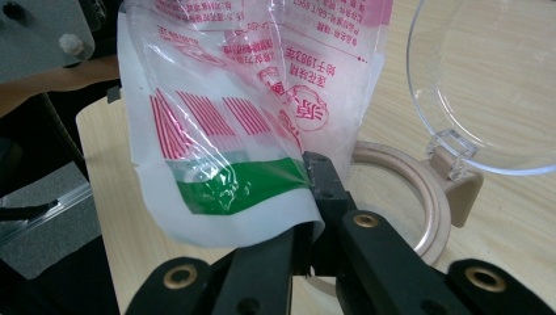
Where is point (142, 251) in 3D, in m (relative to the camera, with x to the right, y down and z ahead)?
(-0.120, 0.083, 0.253)

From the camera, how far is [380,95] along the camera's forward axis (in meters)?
0.317

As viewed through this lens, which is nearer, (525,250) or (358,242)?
(358,242)

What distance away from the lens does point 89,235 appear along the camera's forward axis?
3.656 ft

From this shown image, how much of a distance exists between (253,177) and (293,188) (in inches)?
0.45

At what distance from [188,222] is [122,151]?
13.06 inches

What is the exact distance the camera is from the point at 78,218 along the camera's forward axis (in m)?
1.185

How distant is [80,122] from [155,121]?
0.429 meters

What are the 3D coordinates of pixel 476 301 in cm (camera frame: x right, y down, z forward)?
(3.7, 2.6, 5.2)

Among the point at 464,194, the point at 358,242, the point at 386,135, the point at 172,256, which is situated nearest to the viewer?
the point at 358,242

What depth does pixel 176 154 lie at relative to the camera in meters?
0.077

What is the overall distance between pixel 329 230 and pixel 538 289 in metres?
0.182

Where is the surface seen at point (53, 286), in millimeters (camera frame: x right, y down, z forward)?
(-260, 149, 328)

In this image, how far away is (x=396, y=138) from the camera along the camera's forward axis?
0.272m

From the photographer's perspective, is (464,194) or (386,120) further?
(386,120)

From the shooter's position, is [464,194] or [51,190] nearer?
[464,194]

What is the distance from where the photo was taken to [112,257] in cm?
25.5

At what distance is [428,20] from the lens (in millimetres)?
118

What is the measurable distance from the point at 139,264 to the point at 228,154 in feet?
0.715

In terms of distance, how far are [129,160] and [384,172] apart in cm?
30.0

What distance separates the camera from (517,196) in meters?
0.212

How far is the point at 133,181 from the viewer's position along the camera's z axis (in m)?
0.315

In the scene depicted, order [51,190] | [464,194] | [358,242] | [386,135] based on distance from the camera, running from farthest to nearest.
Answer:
1. [51,190]
2. [386,135]
3. [464,194]
4. [358,242]
